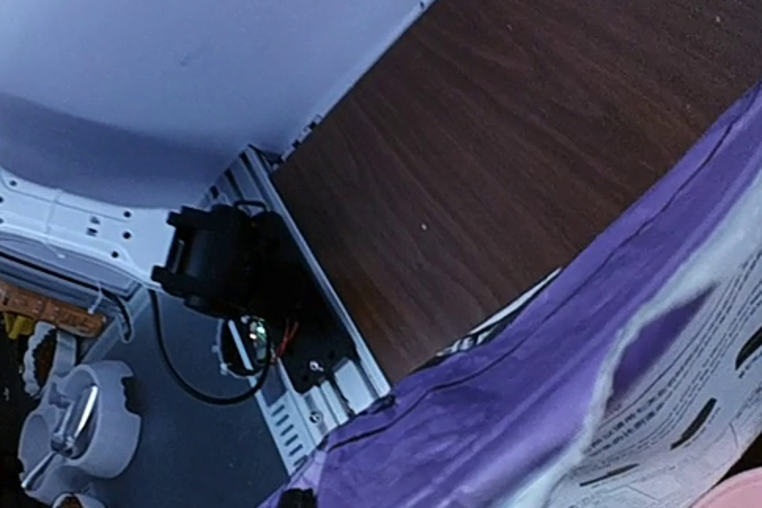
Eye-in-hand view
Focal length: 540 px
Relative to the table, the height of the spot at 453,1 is 0.0cm.
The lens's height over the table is 37.7cm.
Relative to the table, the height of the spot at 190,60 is 13.7cm.
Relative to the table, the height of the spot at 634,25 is 0.0cm.
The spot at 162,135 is 10.3cm above the table.
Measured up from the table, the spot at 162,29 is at 18.6cm.
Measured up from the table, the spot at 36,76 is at 27.0cm.
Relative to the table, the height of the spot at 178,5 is 18.9cm.
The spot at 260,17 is 10.6cm above the table.
